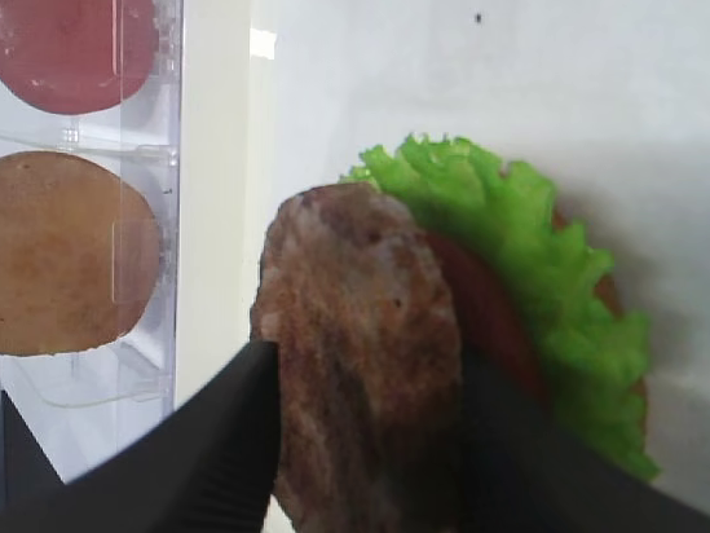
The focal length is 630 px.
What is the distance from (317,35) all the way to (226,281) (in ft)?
0.35

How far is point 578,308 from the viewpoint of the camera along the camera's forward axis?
121 millimetres

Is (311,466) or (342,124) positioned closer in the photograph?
(311,466)

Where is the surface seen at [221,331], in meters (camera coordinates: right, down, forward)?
(-0.056, 0.028, 0.270)

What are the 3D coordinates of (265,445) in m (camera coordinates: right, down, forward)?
(-0.015, 0.030, 0.106)

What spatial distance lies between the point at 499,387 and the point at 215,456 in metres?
0.04

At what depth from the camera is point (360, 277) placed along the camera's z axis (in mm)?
110

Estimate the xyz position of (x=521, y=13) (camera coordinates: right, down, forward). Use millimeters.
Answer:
(39, -60, 147)

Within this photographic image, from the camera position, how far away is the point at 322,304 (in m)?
0.12

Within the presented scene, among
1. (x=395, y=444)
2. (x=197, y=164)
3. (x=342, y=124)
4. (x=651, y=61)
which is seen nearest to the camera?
(x=395, y=444)

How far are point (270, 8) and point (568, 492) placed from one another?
206 mm

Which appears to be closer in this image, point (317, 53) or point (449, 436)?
point (449, 436)

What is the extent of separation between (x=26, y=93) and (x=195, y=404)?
0.808ft

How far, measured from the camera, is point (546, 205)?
0.12m

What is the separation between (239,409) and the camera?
0.09 m

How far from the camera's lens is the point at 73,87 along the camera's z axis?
0.29 metres

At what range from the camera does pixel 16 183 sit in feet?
0.92

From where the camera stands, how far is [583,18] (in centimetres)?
13.5

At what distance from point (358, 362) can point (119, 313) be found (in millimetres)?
231

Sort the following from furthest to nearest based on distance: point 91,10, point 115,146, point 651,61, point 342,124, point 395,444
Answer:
point 115,146 → point 91,10 → point 342,124 → point 651,61 → point 395,444

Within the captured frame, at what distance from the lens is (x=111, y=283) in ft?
1.00

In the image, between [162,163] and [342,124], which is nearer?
[342,124]

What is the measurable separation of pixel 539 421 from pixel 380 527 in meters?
0.03
